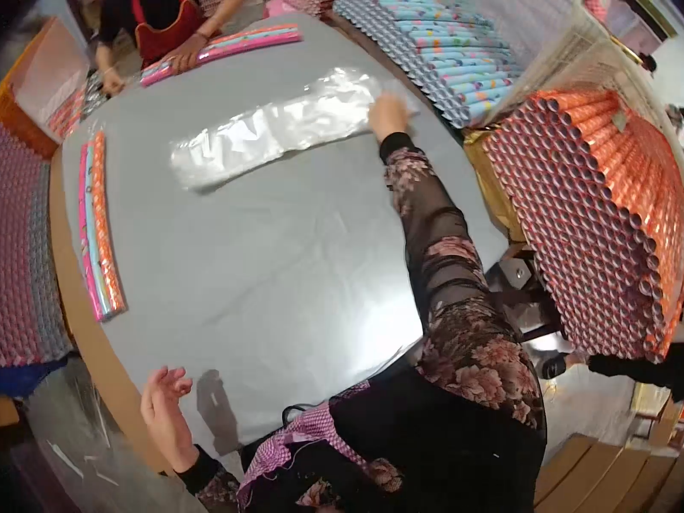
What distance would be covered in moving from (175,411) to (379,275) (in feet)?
1.37

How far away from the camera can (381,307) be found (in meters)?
0.46

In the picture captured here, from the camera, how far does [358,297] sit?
17.94 inches

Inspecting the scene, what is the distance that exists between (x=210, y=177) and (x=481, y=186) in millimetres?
550

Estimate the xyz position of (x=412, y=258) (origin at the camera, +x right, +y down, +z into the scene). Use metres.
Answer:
(0.088, 0.002, 0.323)

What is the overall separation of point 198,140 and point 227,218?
0.19m

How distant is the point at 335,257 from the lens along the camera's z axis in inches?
18.01

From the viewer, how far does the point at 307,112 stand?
486mm

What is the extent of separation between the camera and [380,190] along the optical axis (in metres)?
0.49

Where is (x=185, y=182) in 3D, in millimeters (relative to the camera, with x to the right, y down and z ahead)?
(-286, -133, 404)

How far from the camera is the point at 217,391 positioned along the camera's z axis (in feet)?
1.25

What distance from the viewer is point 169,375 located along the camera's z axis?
0.29m

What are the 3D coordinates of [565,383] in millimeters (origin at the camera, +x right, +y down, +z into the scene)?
(1154, 671, 878)

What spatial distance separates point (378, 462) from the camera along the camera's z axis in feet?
0.45

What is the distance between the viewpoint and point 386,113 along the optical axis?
421 millimetres

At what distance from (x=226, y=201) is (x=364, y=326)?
1.087 ft

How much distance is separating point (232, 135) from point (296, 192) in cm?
18.6
